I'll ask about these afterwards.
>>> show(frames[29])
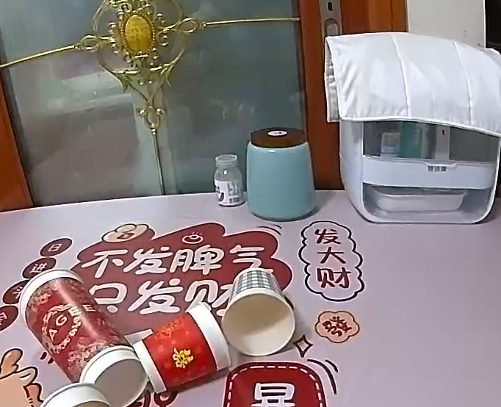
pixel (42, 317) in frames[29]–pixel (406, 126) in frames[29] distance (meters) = 0.578
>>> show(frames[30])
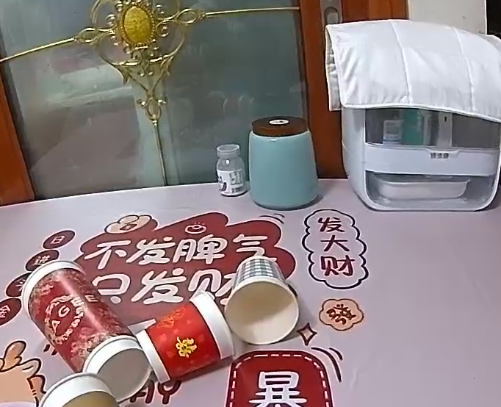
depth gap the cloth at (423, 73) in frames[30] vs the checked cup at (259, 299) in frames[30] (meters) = 0.167
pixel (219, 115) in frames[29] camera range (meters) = 0.881
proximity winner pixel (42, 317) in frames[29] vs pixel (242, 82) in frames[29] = pixel (42, 317) in frames[29]
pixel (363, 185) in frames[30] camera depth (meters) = 0.705
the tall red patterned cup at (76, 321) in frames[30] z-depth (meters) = 0.389
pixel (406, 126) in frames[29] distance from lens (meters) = 0.677
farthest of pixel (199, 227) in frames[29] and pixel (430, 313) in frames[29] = pixel (199, 227) in frames[29]
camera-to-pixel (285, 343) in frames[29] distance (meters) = 0.441
